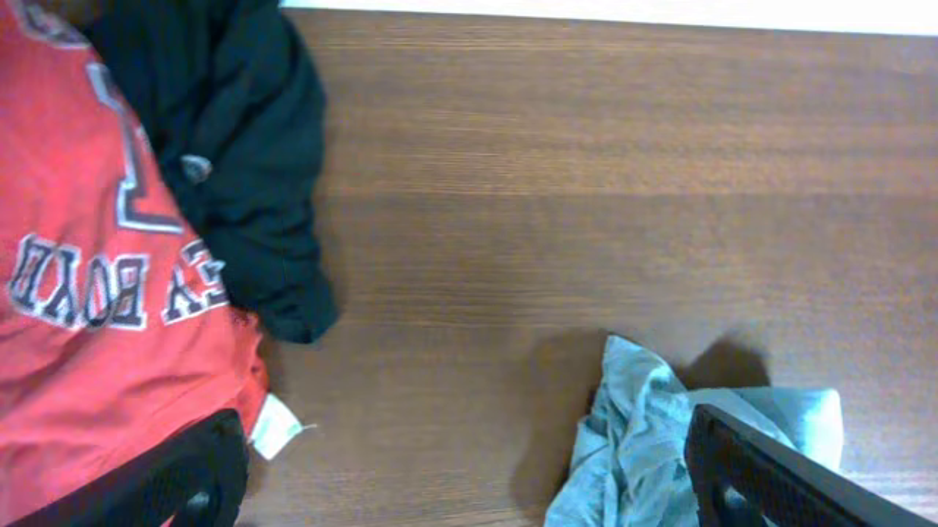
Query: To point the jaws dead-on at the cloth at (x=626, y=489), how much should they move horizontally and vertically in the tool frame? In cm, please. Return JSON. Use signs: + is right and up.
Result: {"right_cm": 10.8, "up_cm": -21.0}
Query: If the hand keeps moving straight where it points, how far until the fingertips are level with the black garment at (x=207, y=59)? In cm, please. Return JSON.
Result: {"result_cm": 26.8}
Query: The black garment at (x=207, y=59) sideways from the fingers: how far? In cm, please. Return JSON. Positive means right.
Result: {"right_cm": -17.3}
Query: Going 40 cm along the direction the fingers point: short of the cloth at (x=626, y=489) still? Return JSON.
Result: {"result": false}
